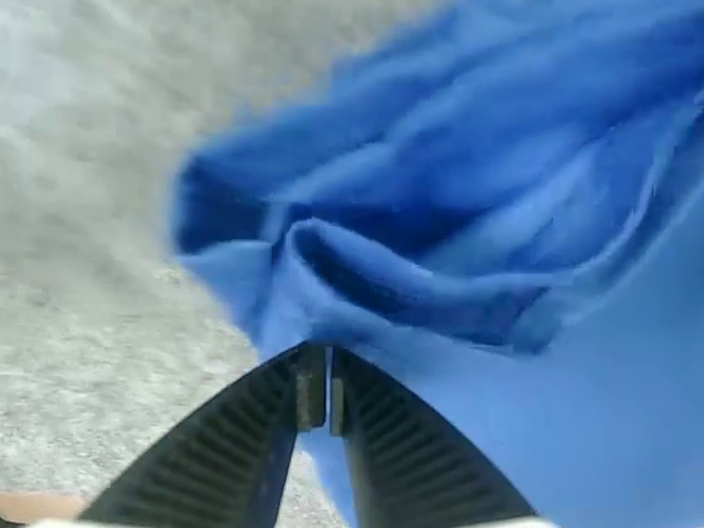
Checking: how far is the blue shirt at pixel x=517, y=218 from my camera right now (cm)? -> about 13.8 centimetres
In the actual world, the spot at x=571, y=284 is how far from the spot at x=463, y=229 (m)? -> about 0.031 metres
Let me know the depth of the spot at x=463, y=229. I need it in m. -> about 0.140 metres
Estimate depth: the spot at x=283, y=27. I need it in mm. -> about 129 millimetres
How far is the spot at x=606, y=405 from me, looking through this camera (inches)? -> about 6.5 inches
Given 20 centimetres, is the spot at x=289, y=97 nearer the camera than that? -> yes
